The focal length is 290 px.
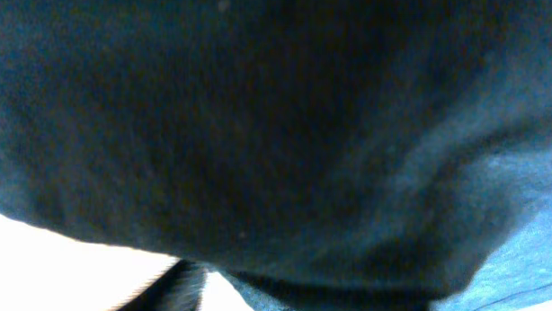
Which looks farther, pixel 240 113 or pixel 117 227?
pixel 117 227

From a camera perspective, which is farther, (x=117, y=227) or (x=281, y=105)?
(x=117, y=227)

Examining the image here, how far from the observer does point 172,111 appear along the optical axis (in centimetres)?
6.3

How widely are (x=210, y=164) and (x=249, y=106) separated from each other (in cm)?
1.9

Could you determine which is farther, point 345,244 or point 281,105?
point 345,244

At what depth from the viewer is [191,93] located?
60 millimetres

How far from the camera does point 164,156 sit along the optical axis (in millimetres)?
69

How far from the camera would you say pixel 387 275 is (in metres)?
0.09

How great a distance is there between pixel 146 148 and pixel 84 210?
3.1 centimetres

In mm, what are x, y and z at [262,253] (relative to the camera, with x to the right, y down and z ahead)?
(-4, 28, 83)

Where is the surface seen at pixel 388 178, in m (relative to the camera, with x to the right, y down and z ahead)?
(0.029, 0.006, 0.074)

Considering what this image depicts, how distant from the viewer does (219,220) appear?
3.10 inches

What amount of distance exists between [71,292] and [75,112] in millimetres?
96

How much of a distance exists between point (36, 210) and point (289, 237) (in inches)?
2.75

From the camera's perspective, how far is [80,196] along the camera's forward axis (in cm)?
7.7

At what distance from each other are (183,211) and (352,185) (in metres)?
0.04

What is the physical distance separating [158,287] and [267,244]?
1.17 inches

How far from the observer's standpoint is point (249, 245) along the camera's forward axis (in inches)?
3.23

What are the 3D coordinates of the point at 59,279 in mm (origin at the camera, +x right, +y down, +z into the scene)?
(-83, 47, 111)

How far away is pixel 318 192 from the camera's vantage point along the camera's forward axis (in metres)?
0.07

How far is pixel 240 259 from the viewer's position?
0.277 feet
